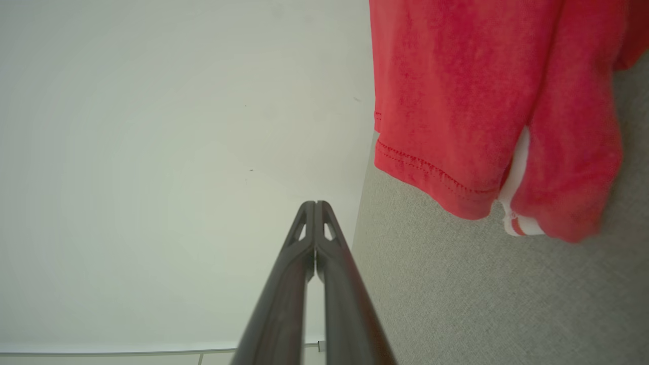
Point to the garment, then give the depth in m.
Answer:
[472, 101], 0.107 m

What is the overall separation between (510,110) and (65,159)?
81.6 centimetres

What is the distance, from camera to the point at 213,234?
698 mm

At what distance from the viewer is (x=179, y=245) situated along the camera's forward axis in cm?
71.7

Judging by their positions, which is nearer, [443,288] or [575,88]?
[575,88]

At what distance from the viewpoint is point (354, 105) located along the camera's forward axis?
0.554 metres

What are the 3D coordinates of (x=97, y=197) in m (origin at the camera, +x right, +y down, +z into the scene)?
(-0.579, 0.039, 0.619)

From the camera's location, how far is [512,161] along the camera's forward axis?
0.114m

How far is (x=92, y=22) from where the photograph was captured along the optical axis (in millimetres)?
429

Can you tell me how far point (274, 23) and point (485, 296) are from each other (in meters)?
0.515

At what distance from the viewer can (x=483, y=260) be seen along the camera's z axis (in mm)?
159

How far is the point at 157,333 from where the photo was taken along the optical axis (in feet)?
2.637

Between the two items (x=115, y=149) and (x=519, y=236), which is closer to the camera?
(x=519, y=236)

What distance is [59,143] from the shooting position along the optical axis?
53.3 cm

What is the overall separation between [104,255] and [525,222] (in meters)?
0.945

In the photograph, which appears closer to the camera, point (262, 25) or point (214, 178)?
point (262, 25)

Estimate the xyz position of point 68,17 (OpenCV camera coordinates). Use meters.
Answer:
(-0.461, -0.297, 0.417)

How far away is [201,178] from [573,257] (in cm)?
66.7
